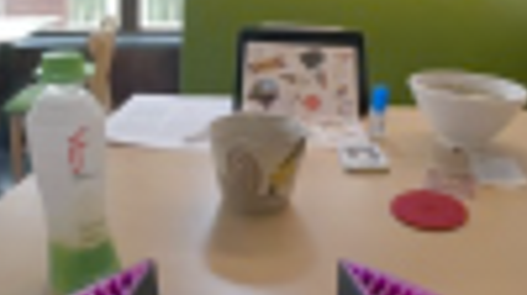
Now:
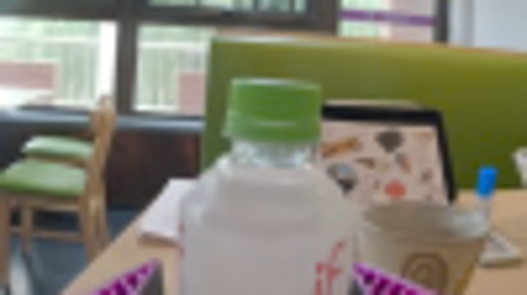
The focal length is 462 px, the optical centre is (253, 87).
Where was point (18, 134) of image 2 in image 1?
[29, 60]
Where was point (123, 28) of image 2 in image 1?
out of view
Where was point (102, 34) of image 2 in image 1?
out of view
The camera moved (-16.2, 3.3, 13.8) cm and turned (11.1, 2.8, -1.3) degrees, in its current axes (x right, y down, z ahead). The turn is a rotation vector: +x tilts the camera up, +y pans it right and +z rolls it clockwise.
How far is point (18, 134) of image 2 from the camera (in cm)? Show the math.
Match in image 1: (29, 60)
Lens distortion: too large to triangulate
Depth ≈ 278.2 cm
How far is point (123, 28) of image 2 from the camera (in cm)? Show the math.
Match in image 1: out of view, so can't triangulate
Depth ≈ 311.4 cm
